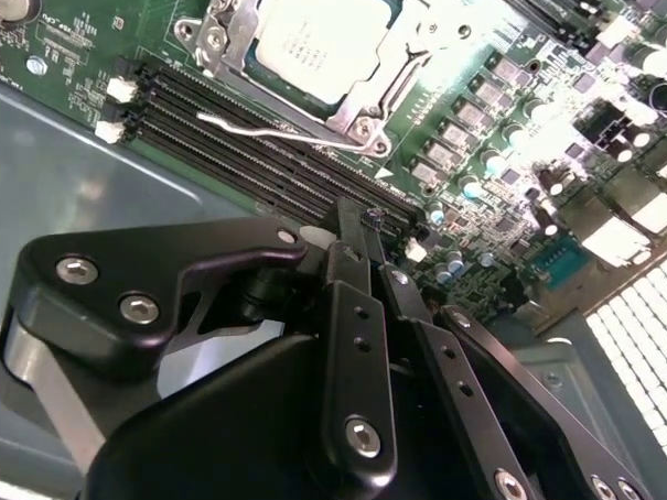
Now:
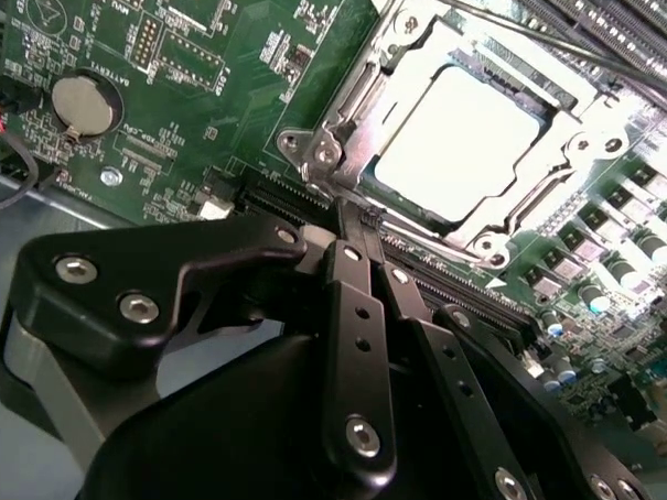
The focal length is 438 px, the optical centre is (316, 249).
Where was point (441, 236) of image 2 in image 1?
[323, 120]
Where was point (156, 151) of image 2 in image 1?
[73, 41]
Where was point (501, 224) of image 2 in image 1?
[375, 109]
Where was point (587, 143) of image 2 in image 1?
[436, 27]
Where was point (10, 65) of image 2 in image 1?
out of view
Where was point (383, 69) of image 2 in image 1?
out of view
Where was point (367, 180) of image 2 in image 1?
[251, 63]
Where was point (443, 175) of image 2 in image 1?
[315, 58]
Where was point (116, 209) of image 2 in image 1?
[44, 99]
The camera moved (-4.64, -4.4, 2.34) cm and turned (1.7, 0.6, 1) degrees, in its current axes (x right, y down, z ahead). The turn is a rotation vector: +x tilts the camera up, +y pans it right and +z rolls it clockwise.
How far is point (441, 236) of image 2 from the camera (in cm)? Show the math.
In image 1: (323, 120)
Lens distortion: small
With the camera's turn undone = (323, 120) rotated by (-1.7, -0.6, -1) degrees = (316, 134)
Disparity in x = 316 - 441 = -125 px
Pixels from centre = 316 - 316 = 0 px
Depth = (focal length * move right - pixels from centre * move ahead) / disparity = (438 * (-4.64) - 0 * 2.34) / (-125) = (-2032.32 - 0) / (-125) = -2032.32 / (-125) = 16.3 cm
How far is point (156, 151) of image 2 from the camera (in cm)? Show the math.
In image 1: (73, 41)
Lens distortion: small
With the camera's turn undone = (73, 41) rotated by (-1.7, -0.6, -1) degrees = (67, 60)
Disparity in y = 60 - 151 = -91 px
Pixels from centre = 60 - 249 = -189 px
Depth = (focal length * move down - pixels from centre * move ahead) / disparity = (438 * (-4.4) - (-189) * 2.34) / (-91) = (-1927.2 - (-442.26)) / (-91) = -1484.94 / (-91) = 16.3 cm
